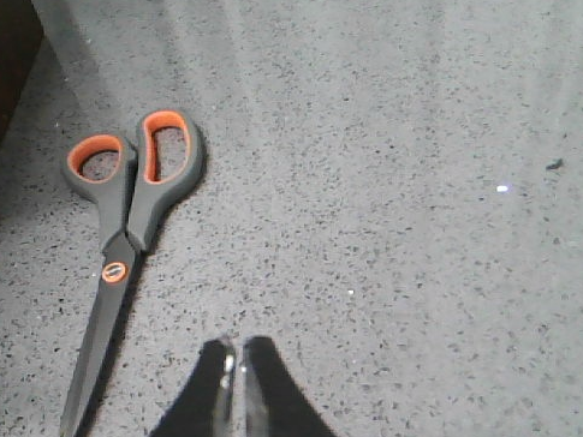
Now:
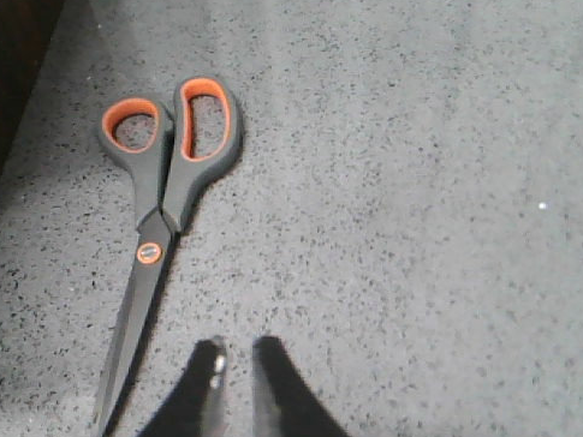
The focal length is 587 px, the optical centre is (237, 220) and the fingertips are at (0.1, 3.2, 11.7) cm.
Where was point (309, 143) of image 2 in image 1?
[270, 158]
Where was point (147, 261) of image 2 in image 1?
[112, 279]
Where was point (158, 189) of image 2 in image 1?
[122, 213]
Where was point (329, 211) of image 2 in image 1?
[293, 217]
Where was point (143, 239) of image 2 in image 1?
[108, 260]
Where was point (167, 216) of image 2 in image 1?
[132, 237]
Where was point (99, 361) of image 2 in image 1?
[66, 383]
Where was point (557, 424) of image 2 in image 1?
[536, 389]
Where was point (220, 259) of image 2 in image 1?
[186, 273]
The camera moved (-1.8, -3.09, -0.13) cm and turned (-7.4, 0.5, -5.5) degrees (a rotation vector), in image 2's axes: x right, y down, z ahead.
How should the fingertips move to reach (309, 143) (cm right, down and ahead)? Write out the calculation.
Match in image 1: (270, 158)
Lens distortion: small
Corrected for the turn = (270, 158) rotated by (7.4, -0.5, 5.5) degrees = (275, 83)
Parallax in y = 83 − 143 = -60 px
Pixels from centre = 83 − 220 = -137 px
Depth = (focal length × move down − pixels from centre × move ahead) ÷ parallax = (587 × (-3.09) − (-137) × (-0.13)) ÷ (-60) = (-1813.83 − 17.81) ÷ (-60) = -1831.64 ÷ (-60) = 30.5 cm
Right of the camera = (x − centre x) × depth ÷ focal length = (309 − 237) × 30.5 ÷ 587 = 3.7 cm
Down from the camera = (y − centre y) × depth ÷ focal length = (143 − 220) × 30.5 ÷ 587 = -4.0 cm
From the fingertips = (right, down, depth) − fingertips = (3.7, -4.0, 30.5) − (0.1, 3.2, 11.7) = (3.6, -7.2, 18.8) cm
Between the fingers? no
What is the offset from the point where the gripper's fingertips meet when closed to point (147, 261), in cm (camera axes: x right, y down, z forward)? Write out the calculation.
Match in image 1: (112, 279)
Lens distortion: small
Corrected for the turn = (112, 279) rotated by (7.4, -0.5, 5.5) degrees = (106, 191)
Parallax in y = 191 − 261 = -70 px
Pixels from centre = 191 − 220 = -29 px
Depth = (focal length × move down − pixels from centre × move ahead) ÷ parallax = (587 × (-3.09) − (-29) × (-0.13)) ÷ (-70) = (-1813.83 − 3.77) ÷ (-70) = -1817.6 ÷ (-70) = 26.0 cm
Right of the camera = (x − centre x) × depth ÷ focal length = (147 − 237) × 26.0 ÷ 587 = -4.0 cm
Down from the camera = (y − centre y) × depth ÷ focal length = (261 − 220) × 26.0 ÷ 587 = 1.8 cm
From the fingertips = (right, down, depth) − fingertips = (-4.0, 1.8, 26.0) − (0.1, 3.2, 11.7) = (-4.1, -1.4, 14.3) cm
Between the fingers? no
